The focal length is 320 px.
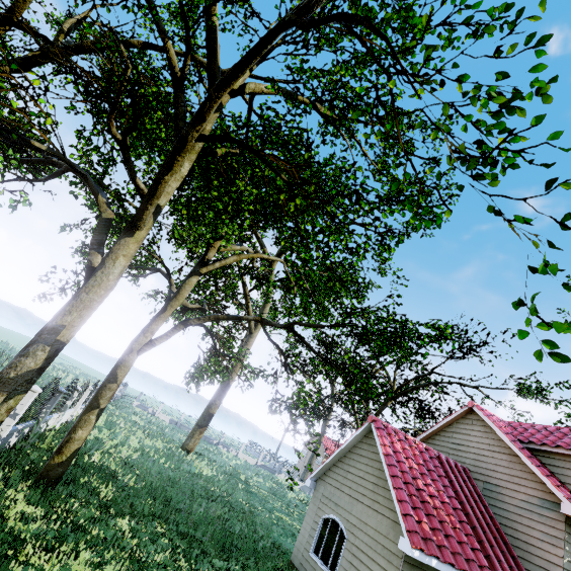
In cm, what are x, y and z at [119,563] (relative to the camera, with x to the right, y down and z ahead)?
(-398, 667, 780)

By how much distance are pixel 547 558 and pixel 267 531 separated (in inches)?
481

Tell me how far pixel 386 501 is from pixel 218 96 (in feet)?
41.9

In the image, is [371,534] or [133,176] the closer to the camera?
[133,176]

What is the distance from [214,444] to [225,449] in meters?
1.74

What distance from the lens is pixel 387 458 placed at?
1167 cm

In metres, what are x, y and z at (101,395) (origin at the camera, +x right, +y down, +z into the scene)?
(-5.80, 3.45, 10.19)

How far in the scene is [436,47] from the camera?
4789 millimetres

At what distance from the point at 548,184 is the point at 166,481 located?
58.8 ft

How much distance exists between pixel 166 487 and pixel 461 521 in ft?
39.5

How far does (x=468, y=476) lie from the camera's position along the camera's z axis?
547 inches

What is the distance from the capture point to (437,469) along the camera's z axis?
42.5ft

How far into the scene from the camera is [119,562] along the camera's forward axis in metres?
7.83

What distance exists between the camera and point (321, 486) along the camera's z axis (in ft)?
47.4

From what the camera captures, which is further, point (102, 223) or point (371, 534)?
point (371, 534)

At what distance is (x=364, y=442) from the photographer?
13.5 metres

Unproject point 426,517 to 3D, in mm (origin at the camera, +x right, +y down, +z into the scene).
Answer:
(4446, 7325, 10312)

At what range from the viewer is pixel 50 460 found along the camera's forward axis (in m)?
9.48

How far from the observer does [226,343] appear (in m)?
14.1

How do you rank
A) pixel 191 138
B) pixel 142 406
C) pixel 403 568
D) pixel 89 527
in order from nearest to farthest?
1. pixel 191 138
2. pixel 89 527
3. pixel 403 568
4. pixel 142 406

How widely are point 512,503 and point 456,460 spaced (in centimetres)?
296

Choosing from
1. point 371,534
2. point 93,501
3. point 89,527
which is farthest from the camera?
point 371,534
